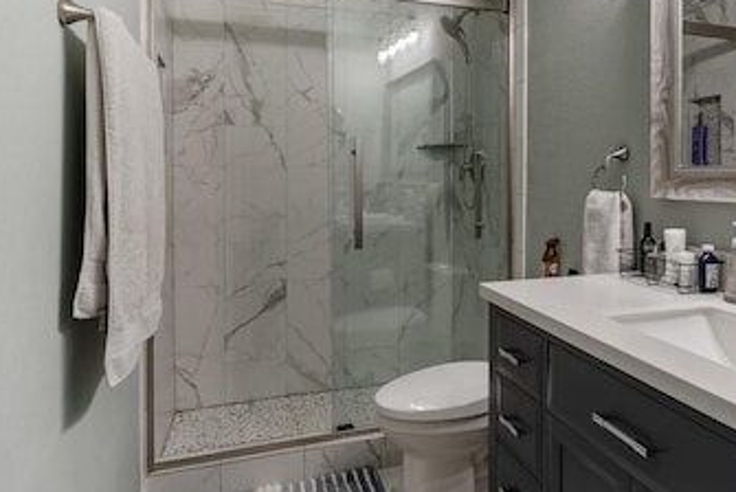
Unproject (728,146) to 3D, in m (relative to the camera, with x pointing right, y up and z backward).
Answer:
(0.86, 0.24, -1.21)

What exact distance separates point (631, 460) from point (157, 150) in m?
1.22

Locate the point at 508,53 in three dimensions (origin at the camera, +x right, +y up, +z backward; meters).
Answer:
(0.60, 0.81, -2.22)

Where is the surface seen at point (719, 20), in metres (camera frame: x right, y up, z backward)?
(0.86, 0.55, -1.19)

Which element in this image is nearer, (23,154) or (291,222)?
(23,154)

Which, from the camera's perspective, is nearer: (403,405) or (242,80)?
(403,405)

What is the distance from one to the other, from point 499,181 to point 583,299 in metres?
1.15

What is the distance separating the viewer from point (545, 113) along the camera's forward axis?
1985 mm

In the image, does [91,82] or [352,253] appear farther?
[352,253]

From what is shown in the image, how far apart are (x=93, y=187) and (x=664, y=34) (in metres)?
1.40

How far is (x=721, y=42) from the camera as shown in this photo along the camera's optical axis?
1195mm

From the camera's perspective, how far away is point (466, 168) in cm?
236

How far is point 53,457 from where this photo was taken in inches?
44.4

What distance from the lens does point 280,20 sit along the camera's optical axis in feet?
8.74

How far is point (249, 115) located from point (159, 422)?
1.37 meters

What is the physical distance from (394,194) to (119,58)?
1371 mm

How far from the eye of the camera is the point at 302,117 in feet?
9.08

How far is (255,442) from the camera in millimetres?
2378

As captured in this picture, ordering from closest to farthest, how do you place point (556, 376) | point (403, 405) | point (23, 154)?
point (23, 154) < point (556, 376) < point (403, 405)

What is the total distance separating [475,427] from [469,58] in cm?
147

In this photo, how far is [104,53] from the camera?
1106 millimetres

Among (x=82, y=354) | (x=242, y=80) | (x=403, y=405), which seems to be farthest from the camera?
(x=242, y=80)

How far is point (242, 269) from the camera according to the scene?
111 inches
